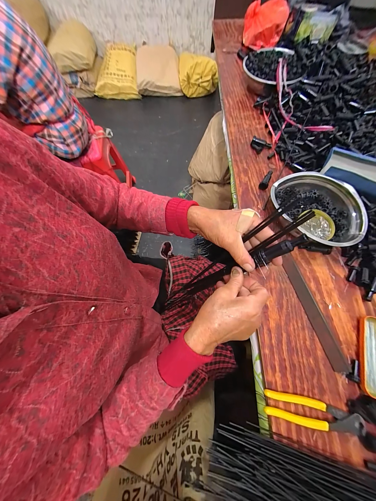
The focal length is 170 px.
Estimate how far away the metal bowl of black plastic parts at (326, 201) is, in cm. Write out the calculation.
Edges: (270, 190), (368, 226)
Physical size parallel to the image plane: about 26.3 cm
Apparent size = sqrt((368 - 270)^2 + (226 - 190)^2) = 104 px
Depth = focal length * physical size / apparent size = 170 * 26.3 / 104 = 43.0 cm
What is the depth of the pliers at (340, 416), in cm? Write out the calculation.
Edges: (264, 394), (365, 425)
Physical size parallel to the image plane: about 18.8 cm
Apparent size = sqrt((365 - 264)^2 + (425 - 394)^2) = 106 px
Depth = focal length * physical size / apparent size = 170 * 18.8 / 106 = 30.2 cm
